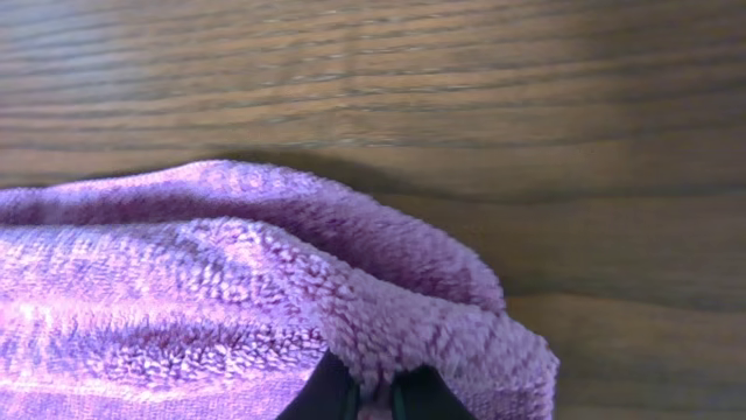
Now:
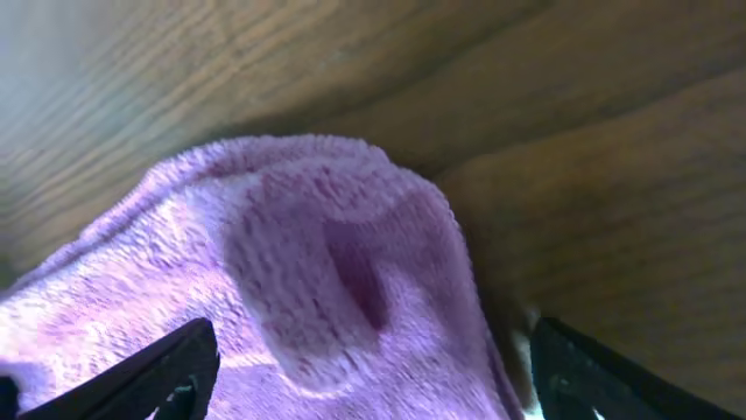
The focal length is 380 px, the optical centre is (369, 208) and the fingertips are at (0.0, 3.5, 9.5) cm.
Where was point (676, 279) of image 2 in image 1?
out of view
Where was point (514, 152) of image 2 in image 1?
[601, 304]
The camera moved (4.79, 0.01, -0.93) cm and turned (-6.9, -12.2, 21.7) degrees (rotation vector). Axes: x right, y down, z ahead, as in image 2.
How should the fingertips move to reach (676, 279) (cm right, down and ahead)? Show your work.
Same point in image 1: out of view, so can't triangulate
Depth by eye ≈ 8.2 cm
Right of the camera = (x - centre x) · depth / focal length = (676 - 369) · 8.2 / 380 = 6.6 cm
Down from the camera = (y - centre y) · depth / focal length = (279 - 208) · 8.2 / 380 = 1.5 cm
Offset = (right, down, depth) - fingertips = (6.6, 1.5, 8.2) - (0.0, 3.5, 9.5) = (6.6, -2.0, -1.3) cm
Would closing now pinch that exact spot? no
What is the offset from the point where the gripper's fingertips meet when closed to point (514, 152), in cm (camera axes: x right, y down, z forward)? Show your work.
Same point in image 1: (601, 304)
Lens distortion: small
Without the rotation = (601, 304) rotated by (6.9, 12.2, -21.7) degrees = (741, 146)
Disparity in x = 741 - 514 = 227 px
Pixels from centre = 741 - 369 = 372 px
Depth = (focal length · move right - pixels from centre · move ahead) / disparity = (380 · 4.79 - 372 · (-0.93)) / 227 = (1820.2 - (-345.96)) / 227 = 2166.16 / 227 = 9.5 cm
Right of the camera = (x - centre x) · depth / focal length = (514 - 369) · 9.5 / 380 = 3.6 cm
Down from the camera = (y - centre y) · depth / focal length = (152 - 208) · 9.5 / 380 = -1.4 cm
Offset = (right, down, depth) - fingertips = (3.6, -1.4, 9.5) - (0.0, 3.5, 9.5) = (3.6, -4.9, 0.0) cm
Would closing now pinch that exact spot? no
